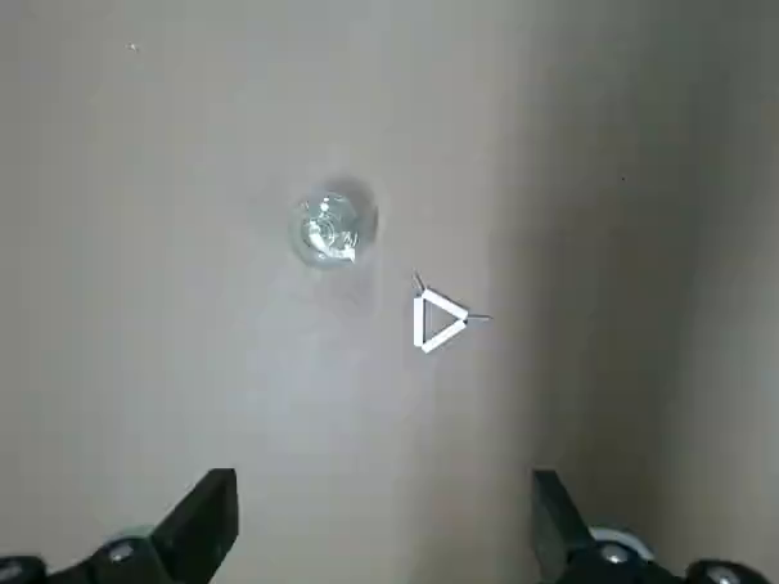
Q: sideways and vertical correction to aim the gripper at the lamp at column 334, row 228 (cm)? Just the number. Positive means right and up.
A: (-8.7, 9.6)
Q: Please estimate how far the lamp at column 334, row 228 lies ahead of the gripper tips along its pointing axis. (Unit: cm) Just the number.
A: 41.5
